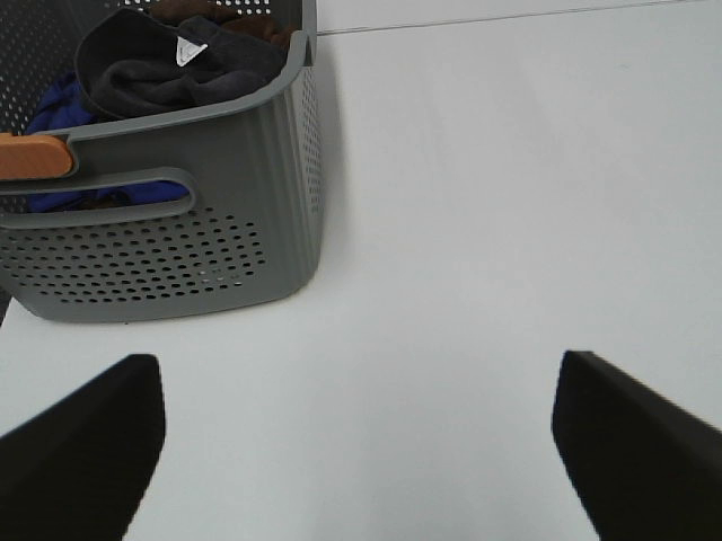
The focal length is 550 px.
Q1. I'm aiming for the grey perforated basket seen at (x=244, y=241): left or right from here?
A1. left

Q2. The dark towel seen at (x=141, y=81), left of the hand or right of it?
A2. left

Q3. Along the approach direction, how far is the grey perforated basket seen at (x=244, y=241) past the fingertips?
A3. 25.0 cm

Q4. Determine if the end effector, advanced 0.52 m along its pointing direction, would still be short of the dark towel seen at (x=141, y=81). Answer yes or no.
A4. no

